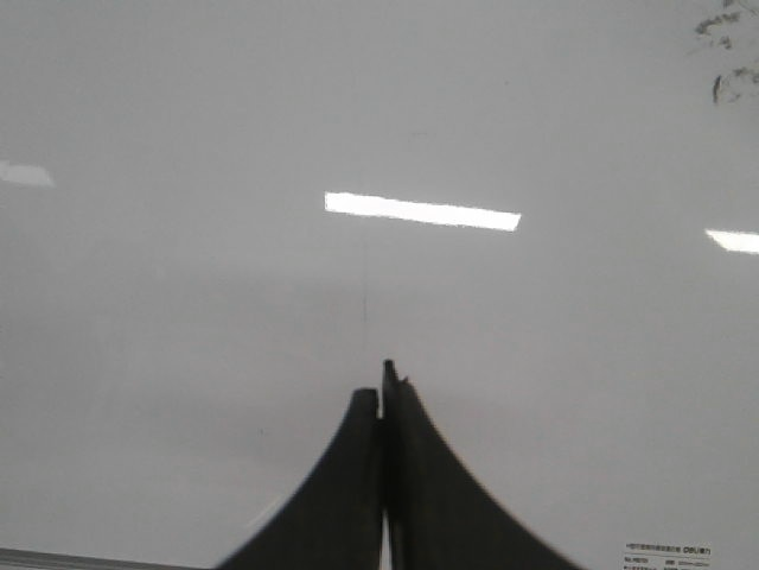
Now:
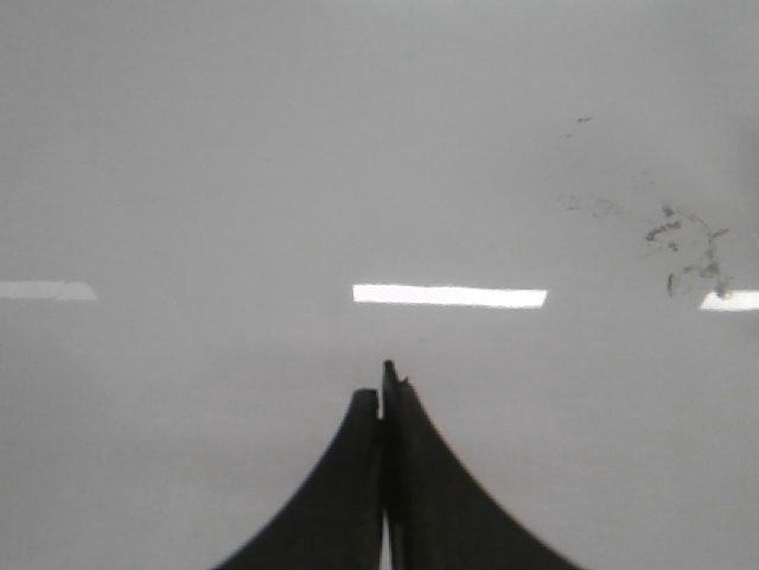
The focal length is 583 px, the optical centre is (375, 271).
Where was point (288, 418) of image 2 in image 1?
[248, 216]
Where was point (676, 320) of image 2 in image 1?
[718, 131]
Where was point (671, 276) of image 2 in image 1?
[720, 78]
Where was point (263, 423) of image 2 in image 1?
[217, 220]
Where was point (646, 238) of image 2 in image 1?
[697, 29]
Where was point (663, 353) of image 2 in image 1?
[698, 168]
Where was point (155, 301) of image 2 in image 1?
[86, 60]
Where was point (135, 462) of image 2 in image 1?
[58, 255]
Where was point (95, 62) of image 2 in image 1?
out of view
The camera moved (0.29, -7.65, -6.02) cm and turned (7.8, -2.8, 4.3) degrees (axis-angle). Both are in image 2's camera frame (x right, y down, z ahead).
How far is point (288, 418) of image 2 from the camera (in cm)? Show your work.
Match in image 1: (248, 216)
Lens distortion: small
Corrected for the turn = (248, 216) rotated by (-7.8, 2.8, -4.3) degrees = (277, 304)
Parallax in y = 304 − 418 = -114 px
Pixels from centre = 304 − 271 = 33 px
Depth = (focal length × move down − pixels from centre × move ahead) / parallax = (583 × (-7.65) − 33 × (-6.02)) / (-114) = (-4459.95 − (-198.66)) / (-114) = -4261.29 / (-114) = 37.4 cm
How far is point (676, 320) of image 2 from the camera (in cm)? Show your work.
Match in image 1: (718, 131)
Lens distortion: small
Corrected for the turn = (718, 131) rotated by (-7.8, 2.8, -4.3) degrees = (739, 184)
Parallax in y = 184 − 320 = -136 px
Pixels from centre = 184 − 271 = -87 px
Depth = (focal length × move down − pixels from centre × move ahead) / parallax = (583 × (-7.65) − (-87) × (-6.02)) / (-136) = (-4459.95 − 523.74) / (-136) = -4983.69 / (-136) = 36.6 cm
